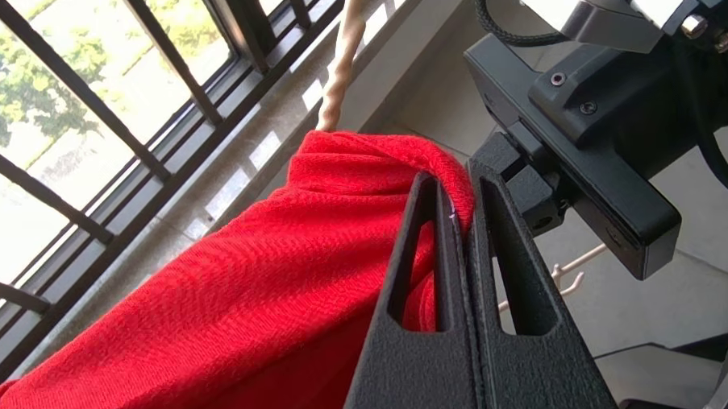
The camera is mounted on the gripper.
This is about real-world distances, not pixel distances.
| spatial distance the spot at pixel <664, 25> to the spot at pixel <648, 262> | 9 centimetres |
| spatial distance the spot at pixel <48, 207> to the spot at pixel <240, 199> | 28 centimetres |
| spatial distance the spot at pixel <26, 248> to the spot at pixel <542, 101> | 85 centimetres |
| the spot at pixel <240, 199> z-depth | 92 centimetres |
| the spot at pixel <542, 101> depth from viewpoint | 18 centimetres |
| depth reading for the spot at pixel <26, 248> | 81 centimetres |
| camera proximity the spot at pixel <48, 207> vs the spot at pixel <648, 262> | The spot at pixel <648, 262> |
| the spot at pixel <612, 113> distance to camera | 17 centimetres |
